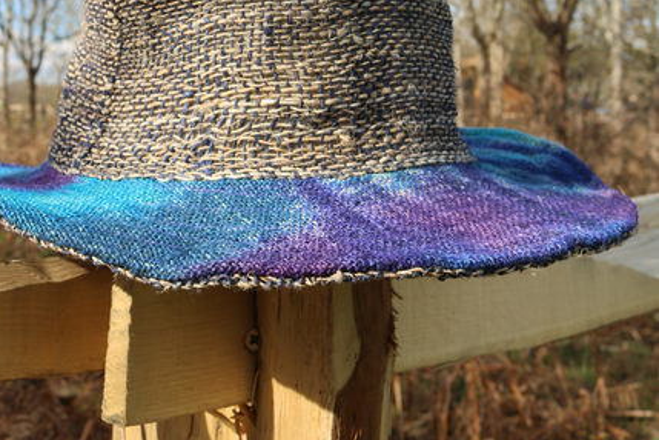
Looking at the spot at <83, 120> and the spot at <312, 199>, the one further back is the spot at <83, 120>.
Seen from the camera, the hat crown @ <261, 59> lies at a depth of 51 centimeters.
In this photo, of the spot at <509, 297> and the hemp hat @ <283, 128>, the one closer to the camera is the hemp hat @ <283, 128>.
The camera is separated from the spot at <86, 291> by 54 centimeters.
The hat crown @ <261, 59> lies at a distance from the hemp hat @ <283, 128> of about 3 centimeters.
